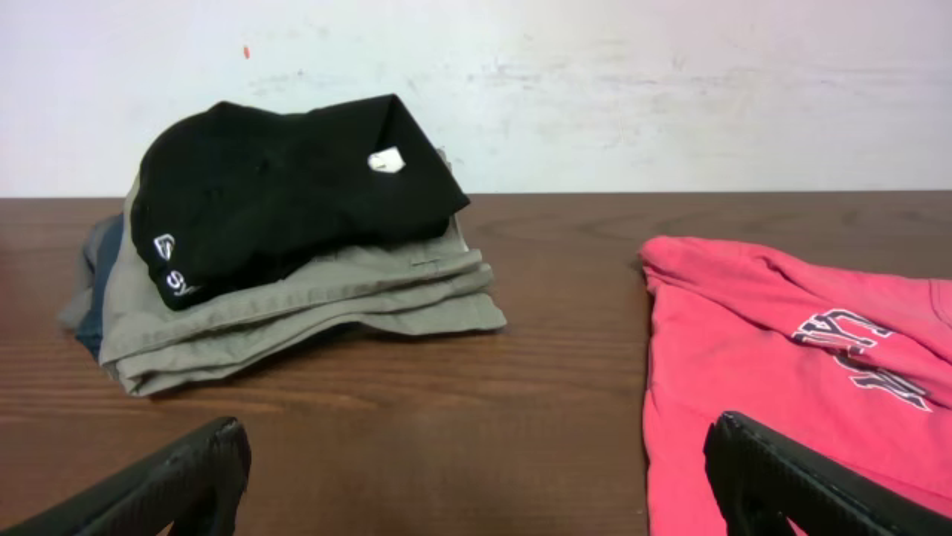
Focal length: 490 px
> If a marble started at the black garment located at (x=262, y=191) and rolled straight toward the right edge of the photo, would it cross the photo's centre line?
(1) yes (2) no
(1)
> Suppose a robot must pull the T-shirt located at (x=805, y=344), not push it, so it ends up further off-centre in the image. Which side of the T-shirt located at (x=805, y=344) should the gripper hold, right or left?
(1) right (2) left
(1)
